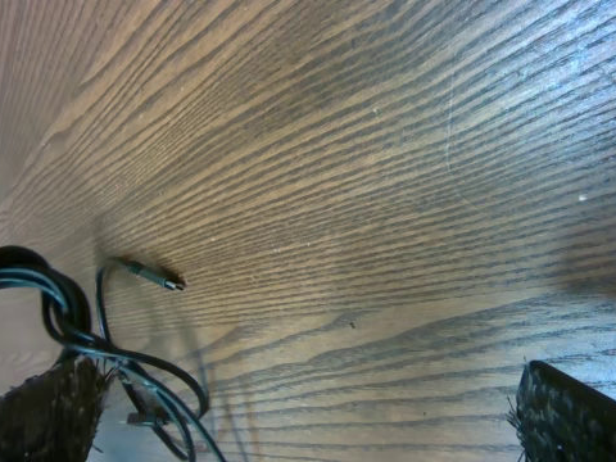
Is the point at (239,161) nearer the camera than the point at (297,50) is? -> No.
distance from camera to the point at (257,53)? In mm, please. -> 157 mm.
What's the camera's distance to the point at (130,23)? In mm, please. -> 203 mm.
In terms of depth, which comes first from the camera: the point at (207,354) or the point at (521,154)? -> The point at (521,154).
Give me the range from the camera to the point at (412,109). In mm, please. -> 124 mm.
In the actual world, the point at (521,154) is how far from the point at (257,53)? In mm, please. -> 101 mm.
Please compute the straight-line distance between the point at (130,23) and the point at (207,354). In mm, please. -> 180 mm.
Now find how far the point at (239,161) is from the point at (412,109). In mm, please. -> 83 mm.
